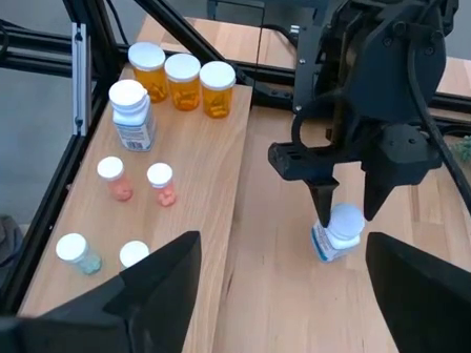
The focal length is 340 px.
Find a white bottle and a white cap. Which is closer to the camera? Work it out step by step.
White bottle: pixel (128, 95), depth ≈ 37.4 cm
White cap: pixel (182, 63), depth ≈ 43.2 cm
Compare the depths: 37.4 < 43.2
Closer: white bottle
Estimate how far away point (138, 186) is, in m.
0.416
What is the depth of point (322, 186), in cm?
33.0
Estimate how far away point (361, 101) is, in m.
0.237
